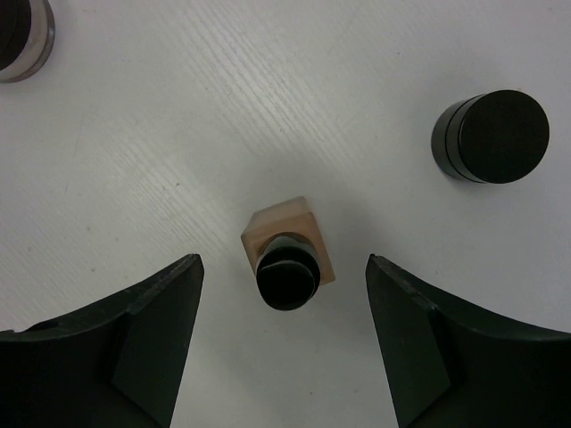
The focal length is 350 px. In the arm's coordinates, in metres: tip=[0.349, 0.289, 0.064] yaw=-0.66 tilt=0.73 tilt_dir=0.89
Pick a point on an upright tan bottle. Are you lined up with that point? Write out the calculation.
Upright tan bottle: pixel (287, 235)
Going straight down, the gripper lands at: (282, 261)
Gap right in the image ≈ 0.003 m
Gap up in the image ≈ 0.015 m
Image right, in the arm's axes = (cos(yaw), sin(yaw)) = (cos(-0.66), sin(-0.66)) = (0.790, -0.613)
Image up, in the arm's axes = (-sin(yaw), cos(yaw)) = (0.613, 0.790)
Move = gap right × image right + gap up × image up = 0.003 × (0.790, -0.613) + 0.015 × (0.613, 0.790) = (0.012, 0.010) m
New position = tip + move = (0.349, 0.289) + (0.012, 0.010) = (0.361, 0.299) m
Distance to move = √(0.012² + 0.010²) = 0.016 m
Lined up (within 0.02 m)? 0.016 < 0.02, so yes
